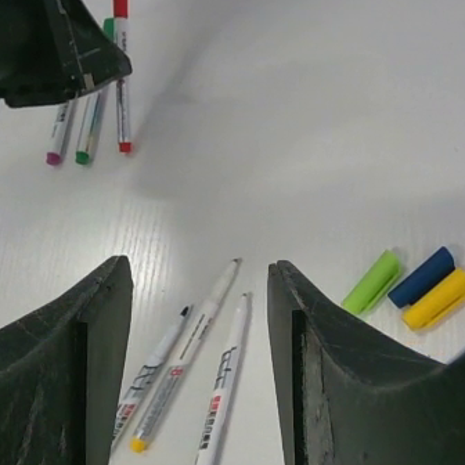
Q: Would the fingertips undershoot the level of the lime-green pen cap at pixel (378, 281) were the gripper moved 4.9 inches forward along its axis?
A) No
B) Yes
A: A
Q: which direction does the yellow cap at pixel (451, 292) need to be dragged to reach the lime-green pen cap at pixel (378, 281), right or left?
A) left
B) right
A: A
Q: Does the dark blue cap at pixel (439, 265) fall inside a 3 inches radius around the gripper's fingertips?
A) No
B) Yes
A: A
